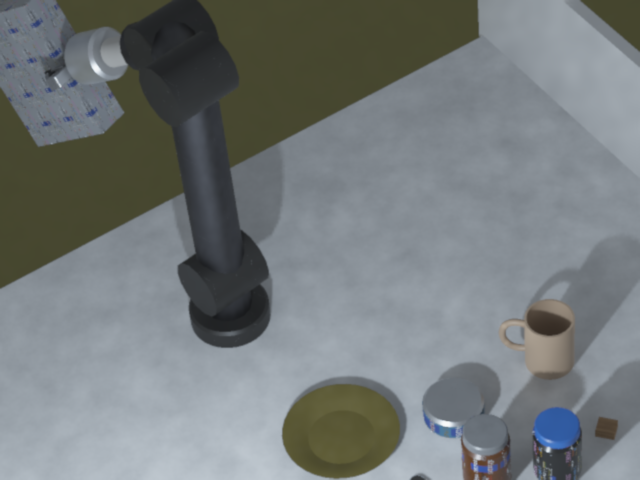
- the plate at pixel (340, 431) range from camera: 3.2 m
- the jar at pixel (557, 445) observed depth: 3.0 m
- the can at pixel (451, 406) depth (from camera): 3.1 m
